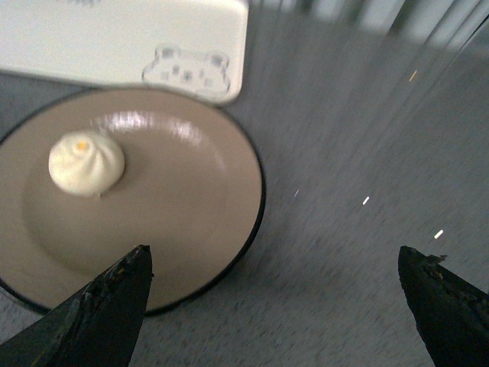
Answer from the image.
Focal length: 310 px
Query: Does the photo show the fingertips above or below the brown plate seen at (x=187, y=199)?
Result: below
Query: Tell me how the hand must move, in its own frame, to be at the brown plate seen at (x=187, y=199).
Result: 6.0 cm left, 7.7 cm down, 15.7 cm forward
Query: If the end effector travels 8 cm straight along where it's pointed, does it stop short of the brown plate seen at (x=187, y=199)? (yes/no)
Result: yes
